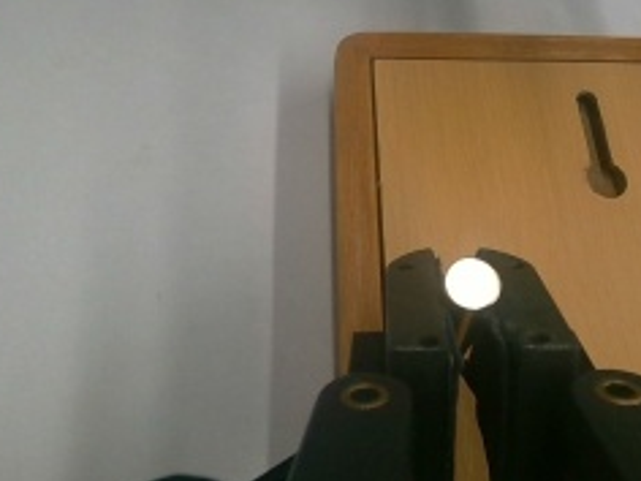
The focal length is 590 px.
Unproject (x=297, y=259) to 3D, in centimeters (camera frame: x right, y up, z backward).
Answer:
(-0.4, -0.4, -12.6)

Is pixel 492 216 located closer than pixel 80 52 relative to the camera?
Yes

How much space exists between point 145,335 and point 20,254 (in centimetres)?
2.6

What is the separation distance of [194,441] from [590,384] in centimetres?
7.5

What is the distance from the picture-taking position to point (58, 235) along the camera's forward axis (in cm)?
11.7

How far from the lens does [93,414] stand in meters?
0.107

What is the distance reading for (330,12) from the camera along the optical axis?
16.9 centimetres

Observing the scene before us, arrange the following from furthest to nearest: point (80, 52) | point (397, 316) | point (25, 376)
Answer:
point (80, 52), point (25, 376), point (397, 316)

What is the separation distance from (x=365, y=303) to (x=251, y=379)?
1.08 inches

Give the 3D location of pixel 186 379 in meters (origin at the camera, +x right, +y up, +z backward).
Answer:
(-0.025, -0.026, -0.115)

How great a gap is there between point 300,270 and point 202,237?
0.021 metres

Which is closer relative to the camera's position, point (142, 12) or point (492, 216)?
point (492, 216)

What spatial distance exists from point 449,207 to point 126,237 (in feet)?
0.209

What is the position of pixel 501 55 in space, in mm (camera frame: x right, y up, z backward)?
(42, 43, -133)

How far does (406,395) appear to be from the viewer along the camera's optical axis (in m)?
0.067

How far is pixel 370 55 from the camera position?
13.6 centimetres

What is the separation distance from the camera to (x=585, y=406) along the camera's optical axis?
0.061 metres

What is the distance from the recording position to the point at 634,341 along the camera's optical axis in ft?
0.316

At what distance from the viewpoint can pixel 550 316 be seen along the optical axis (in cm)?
7.4

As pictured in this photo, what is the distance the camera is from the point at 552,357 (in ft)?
0.223

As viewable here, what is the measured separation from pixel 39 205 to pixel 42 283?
15 mm

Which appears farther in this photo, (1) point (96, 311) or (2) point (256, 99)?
(2) point (256, 99)

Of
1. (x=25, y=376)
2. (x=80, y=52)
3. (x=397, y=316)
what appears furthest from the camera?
(x=80, y=52)
